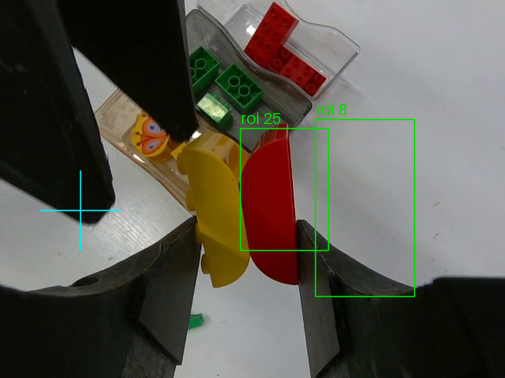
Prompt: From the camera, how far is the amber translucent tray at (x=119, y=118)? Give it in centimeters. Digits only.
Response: 33.3

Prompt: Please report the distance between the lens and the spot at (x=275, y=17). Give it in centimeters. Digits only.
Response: 33.6

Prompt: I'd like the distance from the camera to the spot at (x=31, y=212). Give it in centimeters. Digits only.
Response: 35.2

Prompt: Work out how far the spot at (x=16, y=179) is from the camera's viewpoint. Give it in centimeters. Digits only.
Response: 7.4

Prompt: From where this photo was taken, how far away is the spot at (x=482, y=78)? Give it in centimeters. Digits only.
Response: 38.9

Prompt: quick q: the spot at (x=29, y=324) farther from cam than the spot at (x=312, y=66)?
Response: no

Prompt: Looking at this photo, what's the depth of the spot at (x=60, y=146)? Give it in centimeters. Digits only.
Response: 6.9

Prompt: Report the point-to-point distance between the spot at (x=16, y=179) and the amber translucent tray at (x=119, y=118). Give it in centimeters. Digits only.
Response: 28.5

